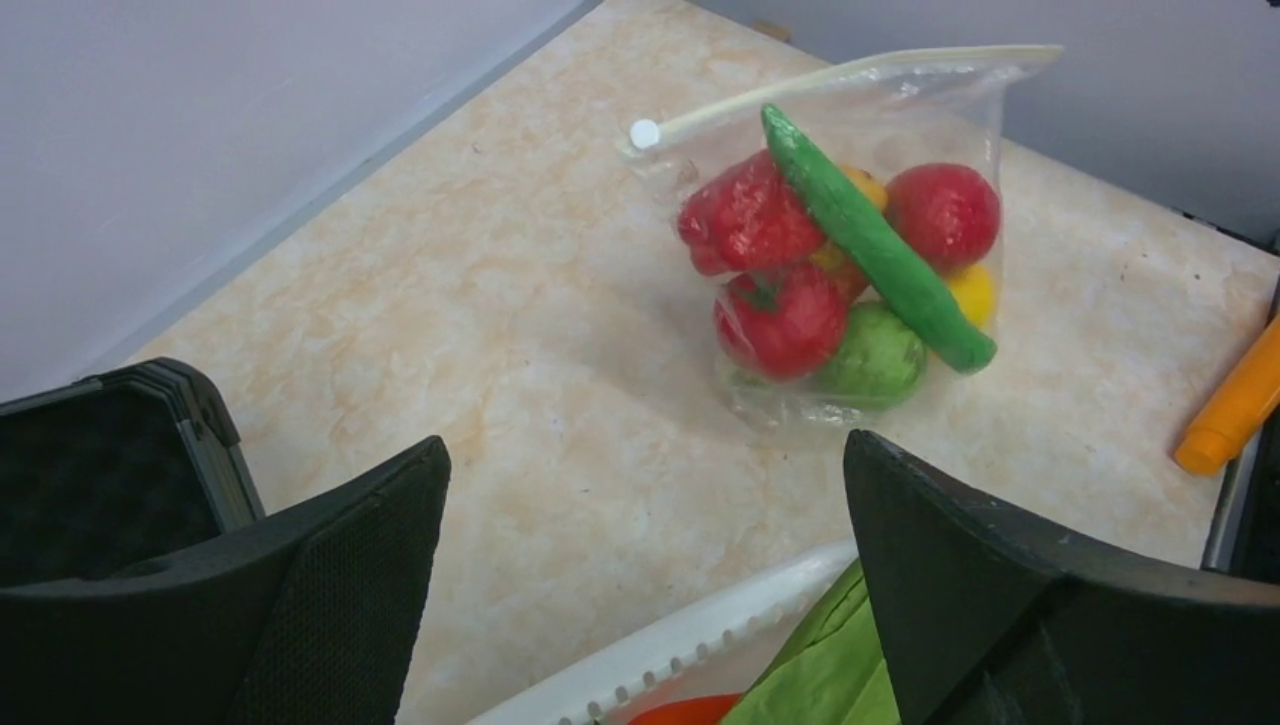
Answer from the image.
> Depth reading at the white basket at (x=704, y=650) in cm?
approx. 25.8 cm
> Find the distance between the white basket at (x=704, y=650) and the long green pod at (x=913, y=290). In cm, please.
approx. 22.1 cm
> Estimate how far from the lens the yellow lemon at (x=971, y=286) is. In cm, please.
approx. 38.6 cm
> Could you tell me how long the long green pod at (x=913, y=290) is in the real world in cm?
approx. 18.6 cm
